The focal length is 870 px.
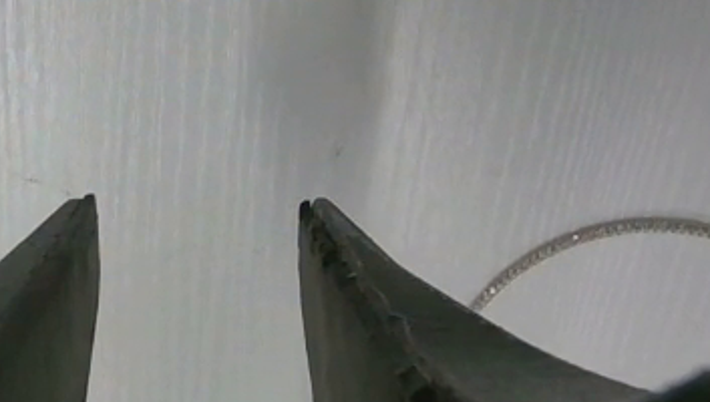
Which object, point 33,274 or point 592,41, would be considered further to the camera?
point 592,41

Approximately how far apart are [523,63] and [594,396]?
0.483 ft

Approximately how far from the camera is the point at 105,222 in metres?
0.217

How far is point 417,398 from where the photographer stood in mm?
70

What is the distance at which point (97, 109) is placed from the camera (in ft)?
0.675

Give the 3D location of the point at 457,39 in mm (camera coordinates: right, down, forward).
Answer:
(23, -38, 208)

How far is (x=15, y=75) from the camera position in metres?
0.200

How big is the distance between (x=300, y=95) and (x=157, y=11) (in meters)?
0.040

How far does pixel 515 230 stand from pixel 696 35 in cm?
6.2

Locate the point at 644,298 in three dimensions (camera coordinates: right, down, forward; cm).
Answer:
(7.2, 2.4, 23.9)

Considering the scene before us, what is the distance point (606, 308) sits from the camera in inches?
9.41

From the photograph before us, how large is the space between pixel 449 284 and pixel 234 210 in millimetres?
59

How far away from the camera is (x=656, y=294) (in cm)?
23.9

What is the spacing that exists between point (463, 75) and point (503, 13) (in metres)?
0.017

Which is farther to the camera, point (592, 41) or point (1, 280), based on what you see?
point (592, 41)

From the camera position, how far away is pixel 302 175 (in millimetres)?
217

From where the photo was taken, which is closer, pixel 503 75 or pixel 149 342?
pixel 503 75

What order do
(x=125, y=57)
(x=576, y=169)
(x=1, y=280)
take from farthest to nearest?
(x=576, y=169)
(x=125, y=57)
(x=1, y=280)

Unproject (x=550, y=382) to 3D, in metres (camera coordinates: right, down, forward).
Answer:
(0.016, 0.015, 0.078)

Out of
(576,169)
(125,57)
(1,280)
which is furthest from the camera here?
(576,169)

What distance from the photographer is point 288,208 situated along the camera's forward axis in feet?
0.724

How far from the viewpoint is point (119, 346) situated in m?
0.232

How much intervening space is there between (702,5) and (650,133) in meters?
0.032
